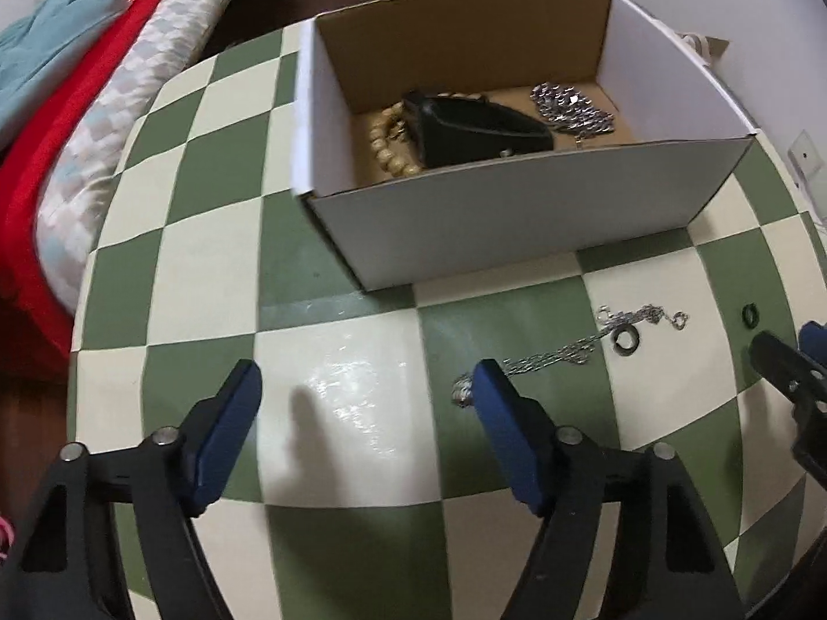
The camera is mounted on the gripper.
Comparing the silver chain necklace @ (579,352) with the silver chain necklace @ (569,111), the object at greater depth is the silver chain necklace @ (569,111).
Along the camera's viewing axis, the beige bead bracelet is 19.3 centimeters out.
